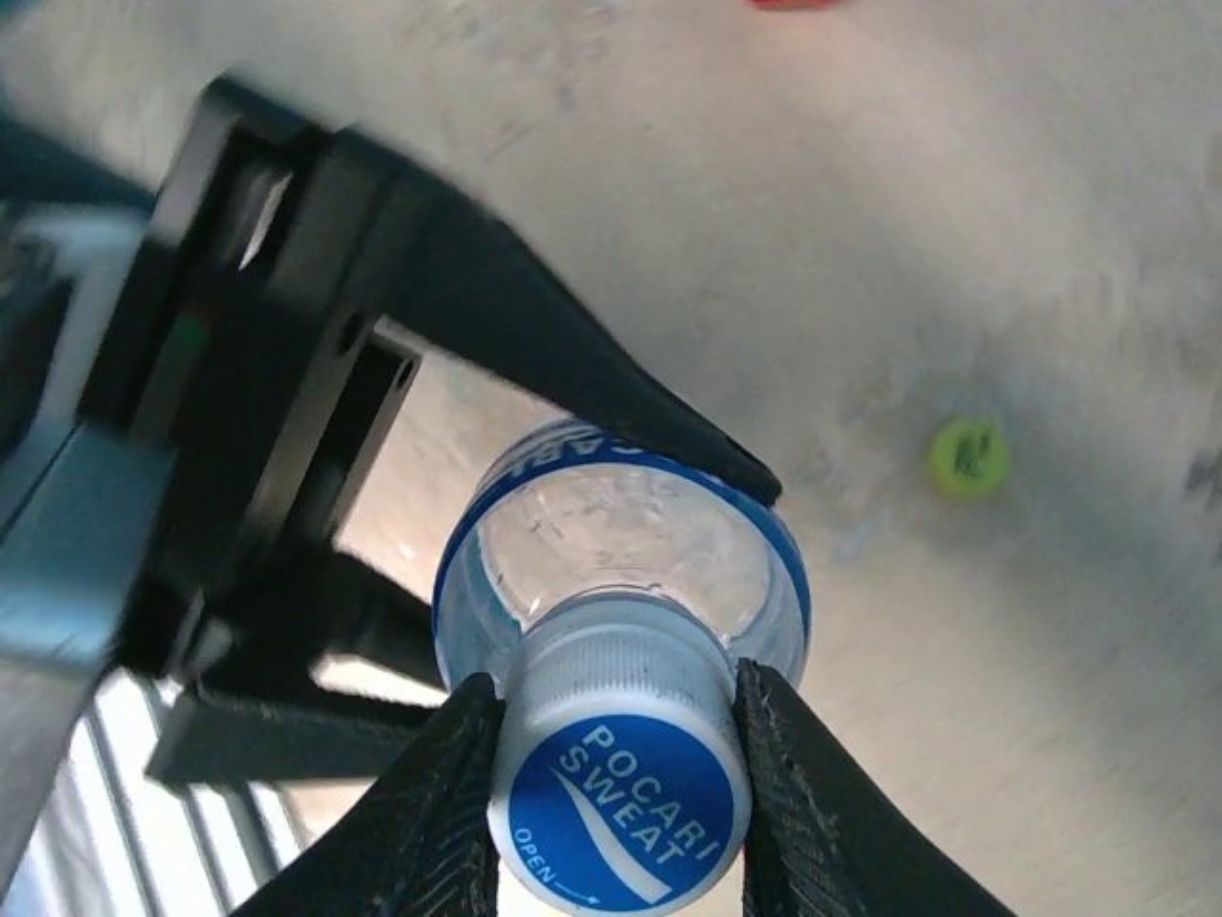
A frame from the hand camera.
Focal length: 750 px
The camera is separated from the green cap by 30.0 centimeters.
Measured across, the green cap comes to 3.1 centimeters.
